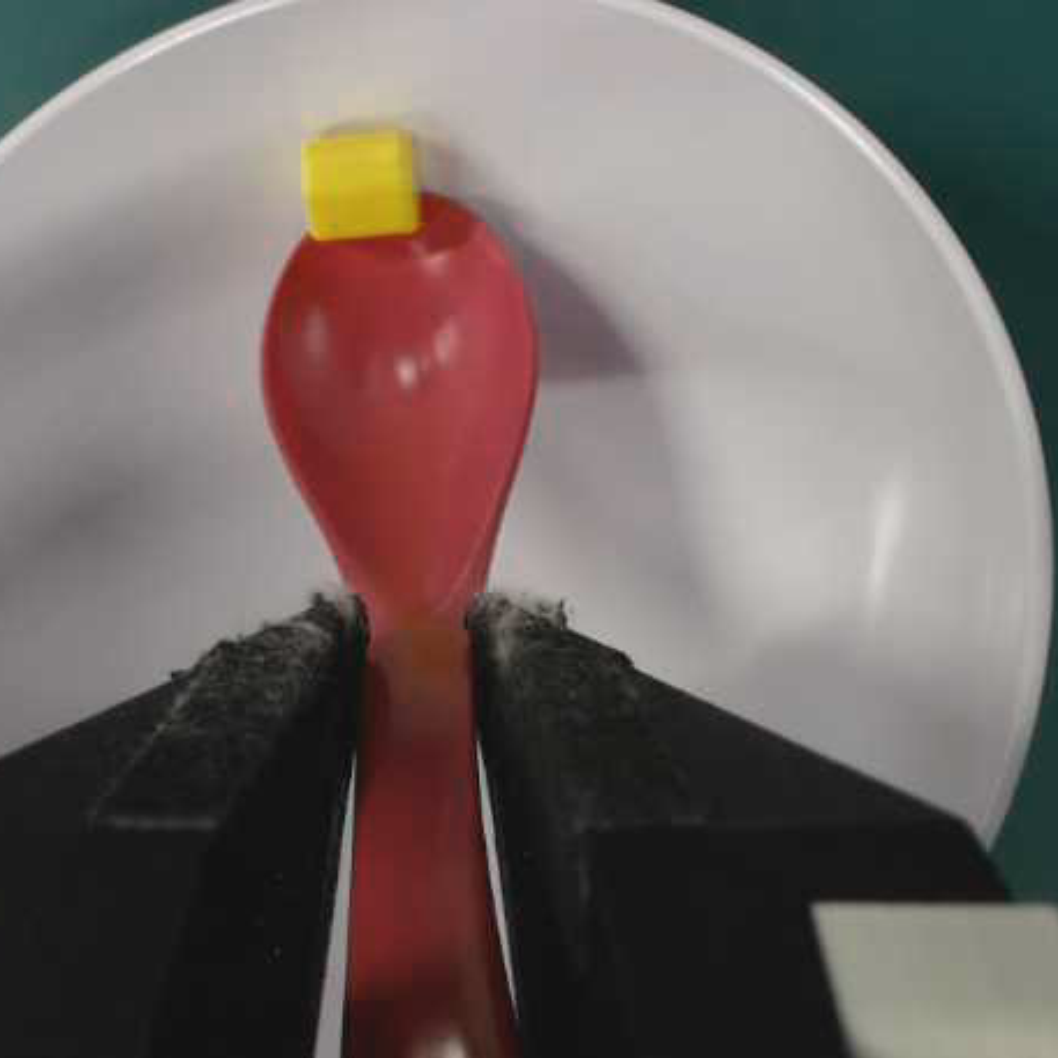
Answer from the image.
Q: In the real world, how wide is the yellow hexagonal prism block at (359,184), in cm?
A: The estimated width of the yellow hexagonal prism block at (359,184) is 1.5 cm.
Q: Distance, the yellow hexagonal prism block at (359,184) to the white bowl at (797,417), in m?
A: The vector from the yellow hexagonal prism block at (359,184) to the white bowl at (797,417) has a length of 0.067 m.
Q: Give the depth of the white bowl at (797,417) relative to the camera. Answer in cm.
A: The z-distance from the camera to the white bowl at (797,417) is 20.7 cm.
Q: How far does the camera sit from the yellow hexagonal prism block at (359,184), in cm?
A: The yellow hexagonal prism block at (359,184) appears at a camera distance of 19.6 cm.
